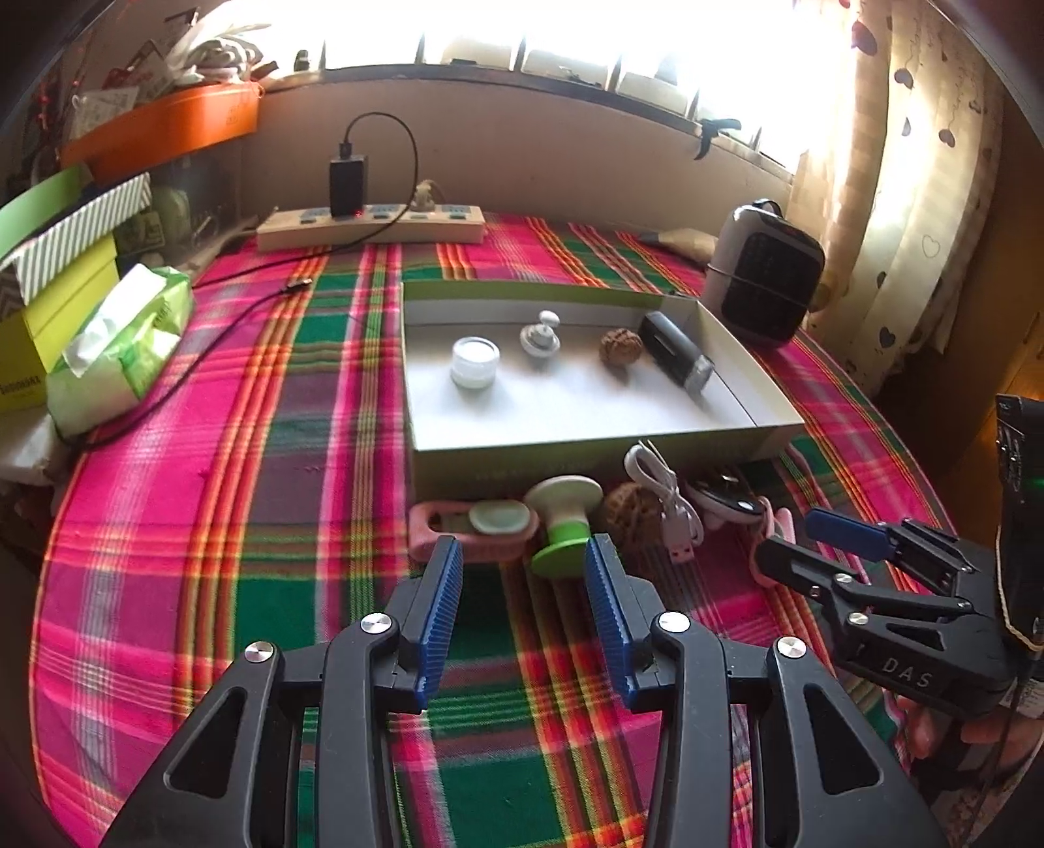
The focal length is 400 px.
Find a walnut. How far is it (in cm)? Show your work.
Location: (621, 346)
Opposite edges: (599, 347), (643, 347)
Size in pixels = 643 − 599 = 44 px
Real size ≈ 2.9 cm
Distance from the camera = focal length × real size ÷ size in pixels = 400 × 2.9 ÷ 44 = 26.4 cm
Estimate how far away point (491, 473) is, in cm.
16.3
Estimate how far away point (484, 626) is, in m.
0.141
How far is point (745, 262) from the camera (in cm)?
29.4
